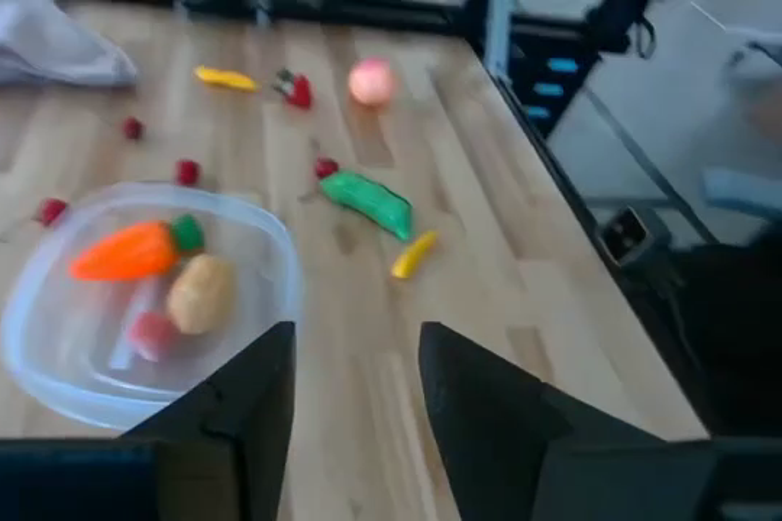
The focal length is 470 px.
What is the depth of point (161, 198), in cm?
38.8
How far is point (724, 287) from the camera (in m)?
0.413
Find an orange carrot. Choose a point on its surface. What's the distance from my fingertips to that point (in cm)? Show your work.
Where the fingertips would meet: pixel (367, 347), depth ≈ 11.0 cm
Orange carrot: pixel (125, 249), depth ≈ 31.1 cm
Forward = object depth - fingertip depth = 31.1 - 11.0 = 20.1 cm
Right of the fingertips ≈ -14.2 cm
Down from the fingertips ≈ -3.0 cm
Total distance = √(forward² + right² + down²) = √(20.1² + (-14.2)² + (-3.0)²) = 24.8 cm
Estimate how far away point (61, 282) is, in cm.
32.7
